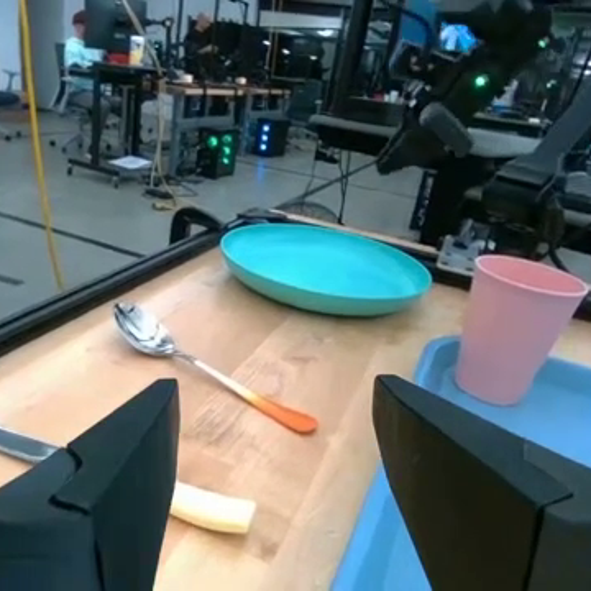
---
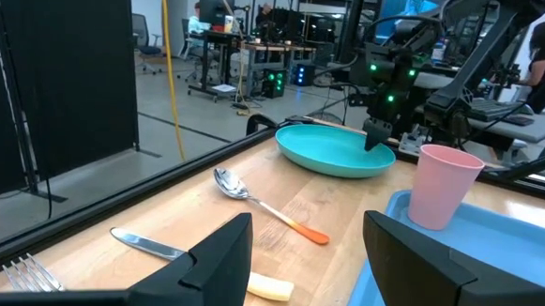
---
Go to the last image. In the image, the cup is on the right.
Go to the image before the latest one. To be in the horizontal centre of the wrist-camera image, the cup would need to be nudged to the left.
